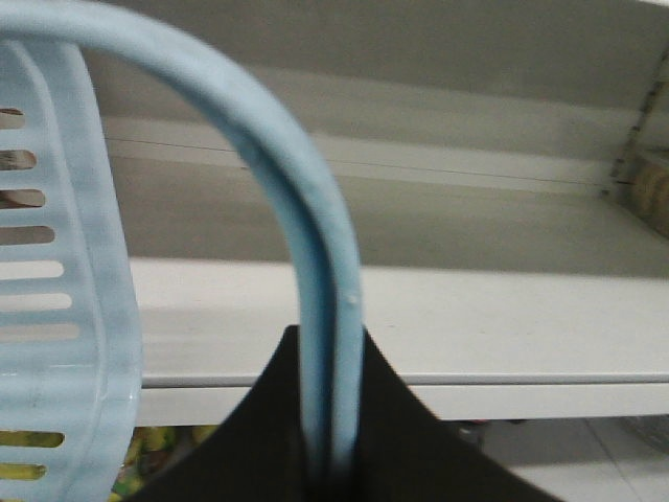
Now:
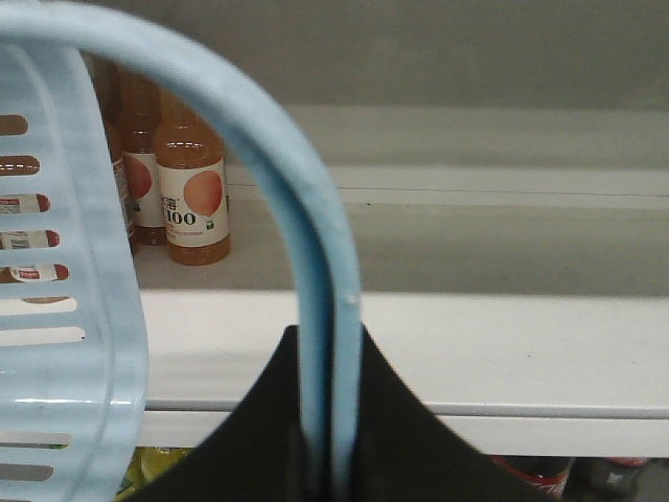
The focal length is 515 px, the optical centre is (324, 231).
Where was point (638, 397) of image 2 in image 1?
[484, 364]
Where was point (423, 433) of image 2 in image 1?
on the gripper
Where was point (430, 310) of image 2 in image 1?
hidden
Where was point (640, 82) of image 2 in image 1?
[503, 67]
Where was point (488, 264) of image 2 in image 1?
[359, 236]
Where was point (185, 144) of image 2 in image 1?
hidden
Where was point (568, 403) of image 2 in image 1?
[423, 371]
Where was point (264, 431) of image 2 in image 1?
on the gripper
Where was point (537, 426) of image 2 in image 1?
hidden
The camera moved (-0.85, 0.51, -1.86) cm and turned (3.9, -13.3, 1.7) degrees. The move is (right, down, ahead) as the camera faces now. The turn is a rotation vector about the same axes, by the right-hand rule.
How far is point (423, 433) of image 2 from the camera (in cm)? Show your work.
In image 1: it moves with the camera, so can't triangulate
Depth ≈ 7.2 cm
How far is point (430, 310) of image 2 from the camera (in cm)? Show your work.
In image 1: hidden, so can't triangulate
Depth ≈ 45.2 cm
